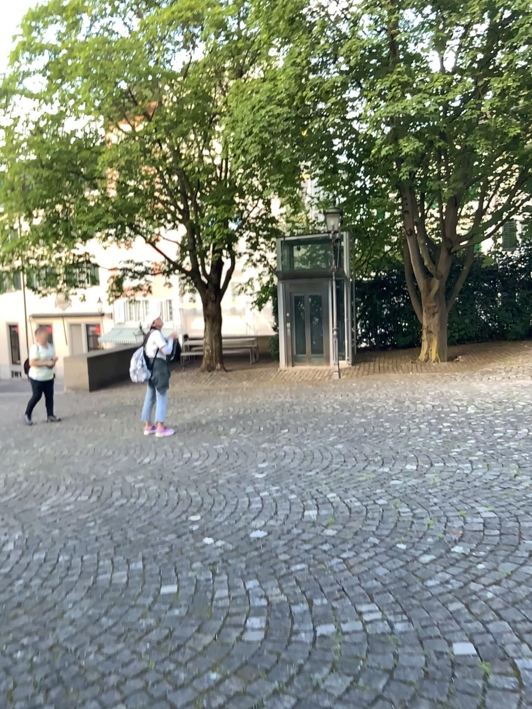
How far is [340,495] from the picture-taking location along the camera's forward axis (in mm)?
4195

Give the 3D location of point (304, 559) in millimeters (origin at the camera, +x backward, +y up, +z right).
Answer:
(-3166, -1136, 213)

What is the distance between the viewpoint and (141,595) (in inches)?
116

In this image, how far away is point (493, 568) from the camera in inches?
112

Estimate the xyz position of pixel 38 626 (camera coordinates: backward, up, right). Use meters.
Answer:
(-2.76, -1.30, -1.05)

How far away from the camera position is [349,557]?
3.14m

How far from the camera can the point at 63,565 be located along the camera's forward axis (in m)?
3.49

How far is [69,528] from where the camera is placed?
13.5ft

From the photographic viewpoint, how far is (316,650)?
2318mm

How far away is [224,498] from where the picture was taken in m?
4.44

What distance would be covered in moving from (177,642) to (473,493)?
229cm

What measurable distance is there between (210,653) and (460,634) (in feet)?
3.24

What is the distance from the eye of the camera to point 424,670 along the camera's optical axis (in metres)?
2.12

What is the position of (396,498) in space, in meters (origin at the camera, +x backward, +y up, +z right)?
(-3.99, -1.02, 0.88)
